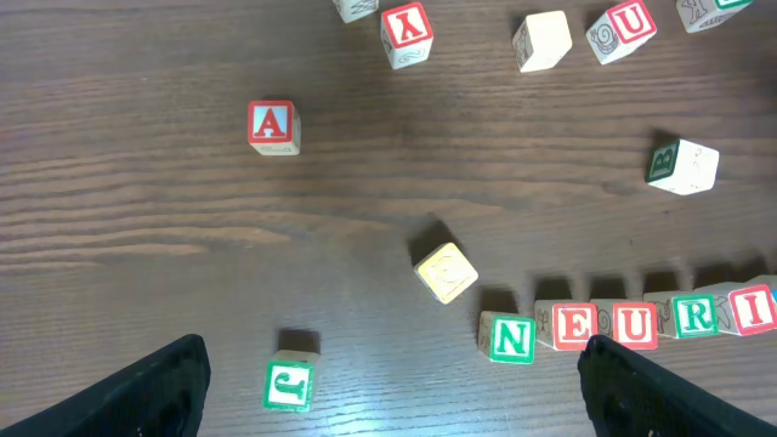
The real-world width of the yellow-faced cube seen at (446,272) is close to 3 cm.
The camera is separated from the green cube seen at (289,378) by 25 cm.
